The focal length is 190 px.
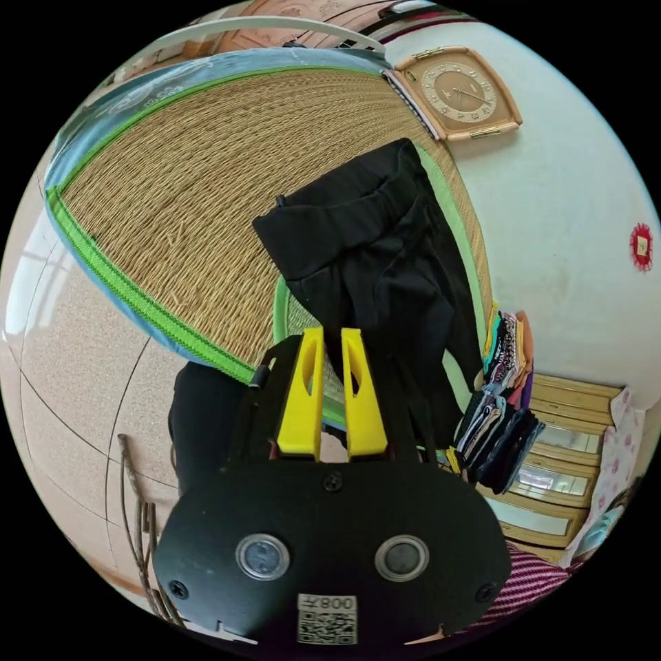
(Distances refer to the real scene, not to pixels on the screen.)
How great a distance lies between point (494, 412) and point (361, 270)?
0.948m

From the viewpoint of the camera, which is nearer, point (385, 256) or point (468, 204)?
point (385, 256)

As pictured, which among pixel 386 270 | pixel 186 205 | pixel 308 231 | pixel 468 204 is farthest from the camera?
pixel 468 204

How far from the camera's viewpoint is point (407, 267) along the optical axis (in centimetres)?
25.2

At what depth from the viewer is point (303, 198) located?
0.531ft

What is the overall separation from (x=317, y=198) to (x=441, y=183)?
1.500ft

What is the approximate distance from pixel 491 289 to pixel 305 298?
1144 millimetres

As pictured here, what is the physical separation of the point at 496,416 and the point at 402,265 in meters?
0.895

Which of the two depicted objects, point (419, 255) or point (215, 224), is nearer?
point (215, 224)

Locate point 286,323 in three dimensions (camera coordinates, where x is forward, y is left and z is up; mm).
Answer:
(159, 39, 11)

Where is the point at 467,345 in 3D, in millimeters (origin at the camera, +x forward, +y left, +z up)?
(566, -458, -29)

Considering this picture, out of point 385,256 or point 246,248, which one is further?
point 385,256

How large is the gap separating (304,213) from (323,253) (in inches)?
1.65

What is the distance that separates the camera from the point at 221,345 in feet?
0.418

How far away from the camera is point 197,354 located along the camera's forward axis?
116 mm

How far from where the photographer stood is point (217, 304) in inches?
4.96

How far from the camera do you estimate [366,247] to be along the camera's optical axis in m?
0.202

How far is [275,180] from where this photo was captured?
0.478 ft

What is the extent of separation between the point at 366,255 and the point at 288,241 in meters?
0.093

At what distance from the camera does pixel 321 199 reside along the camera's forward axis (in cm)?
17.2

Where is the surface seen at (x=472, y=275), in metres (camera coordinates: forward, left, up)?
(0.569, -0.499, 0.217)

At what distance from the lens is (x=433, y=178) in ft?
1.141

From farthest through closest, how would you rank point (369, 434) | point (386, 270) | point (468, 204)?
point (468, 204) > point (386, 270) > point (369, 434)
